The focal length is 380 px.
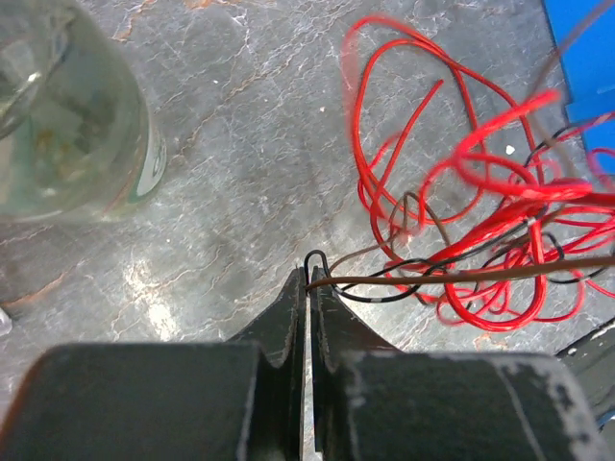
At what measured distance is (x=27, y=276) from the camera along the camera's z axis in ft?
0.613

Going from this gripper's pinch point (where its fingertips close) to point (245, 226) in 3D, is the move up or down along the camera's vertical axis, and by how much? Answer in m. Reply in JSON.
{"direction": "up", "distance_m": 0.022}

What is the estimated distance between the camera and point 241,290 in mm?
213

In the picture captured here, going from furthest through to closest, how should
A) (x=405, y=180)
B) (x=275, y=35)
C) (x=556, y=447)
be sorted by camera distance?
(x=405, y=180) > (x=275, y=35) > (x=556, y=447)

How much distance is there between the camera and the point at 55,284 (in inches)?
7.48

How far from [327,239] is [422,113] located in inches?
4.06

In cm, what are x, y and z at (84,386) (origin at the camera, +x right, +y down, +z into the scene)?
(-1.9, 1.3, 3.1)

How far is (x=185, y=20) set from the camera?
20.6 centimetres

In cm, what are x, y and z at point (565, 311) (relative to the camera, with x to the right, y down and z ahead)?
(18.4, 5.9, 27.2)

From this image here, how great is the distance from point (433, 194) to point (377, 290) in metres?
0.073

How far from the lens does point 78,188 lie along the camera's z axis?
104 mm

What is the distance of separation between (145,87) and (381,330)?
19.6cm

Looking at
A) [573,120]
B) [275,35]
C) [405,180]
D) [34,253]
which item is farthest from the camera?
[573,120]

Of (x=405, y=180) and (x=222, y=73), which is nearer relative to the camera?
(x=222, y=73)

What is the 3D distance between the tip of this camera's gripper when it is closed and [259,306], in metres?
0.076

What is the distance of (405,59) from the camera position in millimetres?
239

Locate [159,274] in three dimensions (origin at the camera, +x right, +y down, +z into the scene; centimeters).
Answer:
(-8.3, 2.3, 20.3)

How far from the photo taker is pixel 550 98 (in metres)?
0.265

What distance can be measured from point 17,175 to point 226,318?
0.140 m

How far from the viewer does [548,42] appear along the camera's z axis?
0.268 meters

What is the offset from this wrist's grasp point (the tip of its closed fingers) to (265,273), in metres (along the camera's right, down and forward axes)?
(-0.025, 0.005, 0.068)

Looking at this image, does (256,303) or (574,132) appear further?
(574,132)

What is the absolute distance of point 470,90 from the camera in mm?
251

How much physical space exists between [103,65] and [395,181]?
0.572 feet

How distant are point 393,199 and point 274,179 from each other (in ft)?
0.249

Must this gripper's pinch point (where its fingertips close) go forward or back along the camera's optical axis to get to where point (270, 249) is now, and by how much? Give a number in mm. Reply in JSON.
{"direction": "forward", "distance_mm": 69}

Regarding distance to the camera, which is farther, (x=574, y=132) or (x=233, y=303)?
(x=574, y=132)
